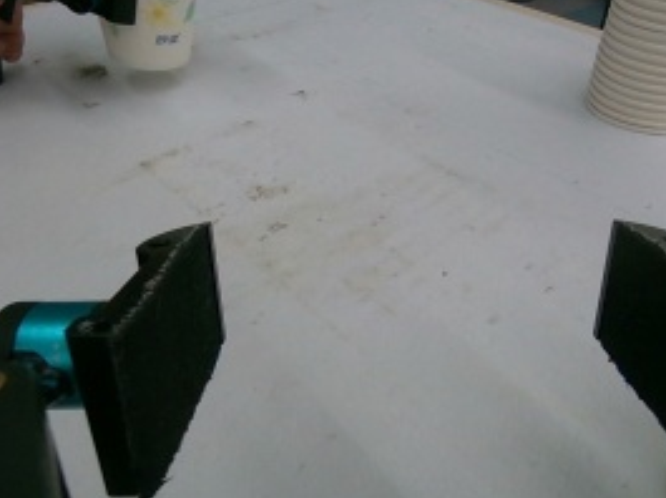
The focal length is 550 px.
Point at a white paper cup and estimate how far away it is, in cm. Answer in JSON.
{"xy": [149, 44], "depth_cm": 34.0}
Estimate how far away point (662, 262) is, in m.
0.090
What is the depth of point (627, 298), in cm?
10.1
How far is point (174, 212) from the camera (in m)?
0.270
